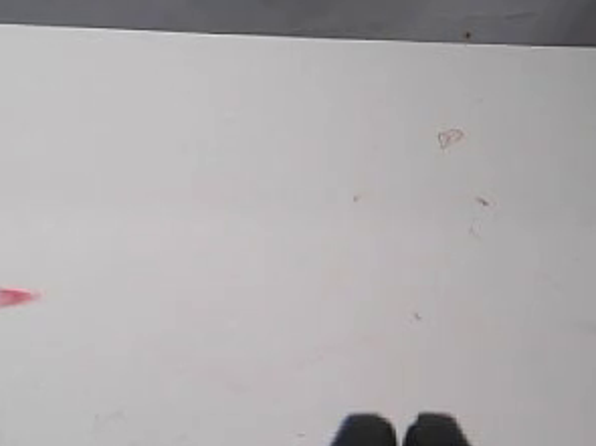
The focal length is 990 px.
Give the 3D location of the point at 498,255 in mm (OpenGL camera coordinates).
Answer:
(92, -15, -450)

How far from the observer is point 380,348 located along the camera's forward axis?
0.398 metres

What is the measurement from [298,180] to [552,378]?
0.585 ft

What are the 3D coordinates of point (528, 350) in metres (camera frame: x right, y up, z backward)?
(0.093, -0.051, -0.395)

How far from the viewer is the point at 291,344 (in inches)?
15.77

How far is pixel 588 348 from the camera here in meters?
0.396

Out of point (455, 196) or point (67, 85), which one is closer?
point (455, 196)

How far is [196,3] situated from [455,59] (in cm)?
35.6

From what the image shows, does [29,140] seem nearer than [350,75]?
Yes

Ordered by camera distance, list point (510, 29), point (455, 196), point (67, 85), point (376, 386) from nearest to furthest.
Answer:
1. point (376, 386)
2. point (455, 196)
3. point (67, 85)
4. point (510, 29)

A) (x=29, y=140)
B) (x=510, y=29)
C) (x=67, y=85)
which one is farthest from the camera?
(x=510, y=29)

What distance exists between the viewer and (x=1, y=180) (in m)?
0.504

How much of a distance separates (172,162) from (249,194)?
0.169 ft

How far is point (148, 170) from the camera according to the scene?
51.2 centimetres

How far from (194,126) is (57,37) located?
148 mm

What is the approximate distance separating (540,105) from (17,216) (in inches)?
11.53

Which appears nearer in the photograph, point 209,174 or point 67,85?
point 209,174

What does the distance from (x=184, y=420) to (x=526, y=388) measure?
0.427 ft

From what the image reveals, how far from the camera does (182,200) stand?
19.27 inches

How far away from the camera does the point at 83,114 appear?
563 mm

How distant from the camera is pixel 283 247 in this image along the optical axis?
457 millimetres

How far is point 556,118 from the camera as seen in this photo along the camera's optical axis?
55.9 cm

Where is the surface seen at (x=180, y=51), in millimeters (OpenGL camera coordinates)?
(-72, 106, -630)
